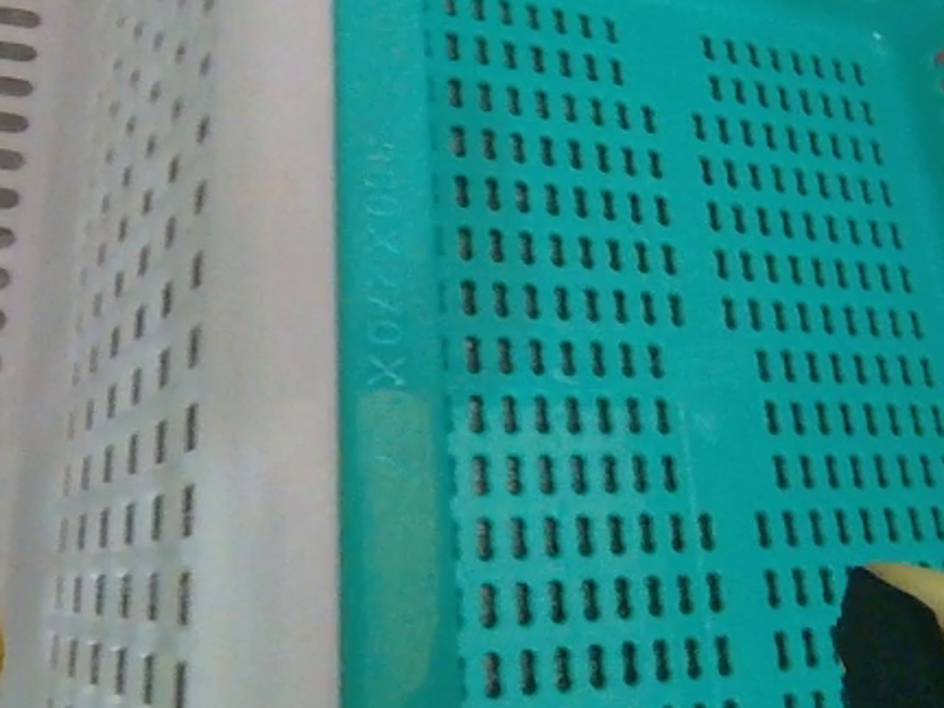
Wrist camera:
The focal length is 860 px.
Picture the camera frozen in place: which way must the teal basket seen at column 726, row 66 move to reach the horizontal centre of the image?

left

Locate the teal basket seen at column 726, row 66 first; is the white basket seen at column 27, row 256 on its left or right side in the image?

left

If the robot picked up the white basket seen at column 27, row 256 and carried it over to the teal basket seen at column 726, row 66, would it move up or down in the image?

up

